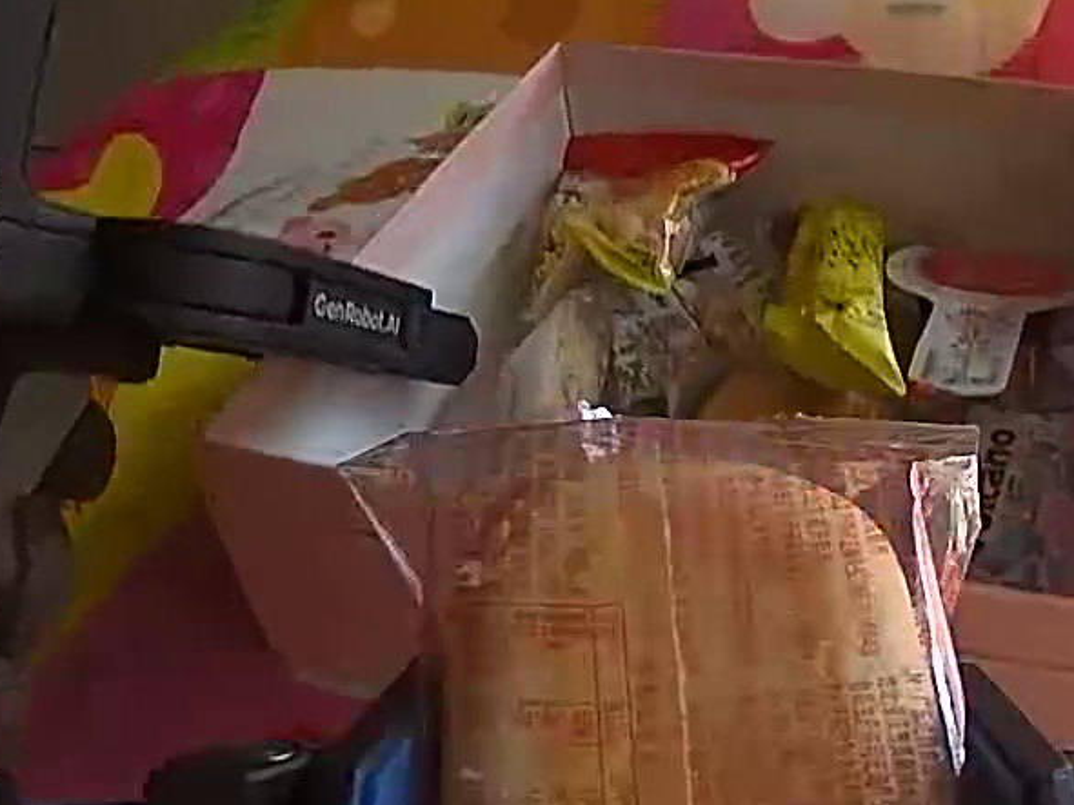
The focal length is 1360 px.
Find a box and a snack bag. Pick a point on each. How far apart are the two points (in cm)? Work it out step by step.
Box: pixel (967, 160), depth ≈ 39.1 cm
Snack bag: pixel (686, 636), depth ≈ 11.3 cm
Offset across the image ≈ 11.7 cm
Depth offset = 39.1 − 11.3 = 27.8 cm
Total distance = √(offset across the image² + depth offset²) = √(11.7² + 27.8²) = 30.2 cm
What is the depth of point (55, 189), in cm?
65.3
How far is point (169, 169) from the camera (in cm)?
62.2
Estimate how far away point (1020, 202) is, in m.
0.392
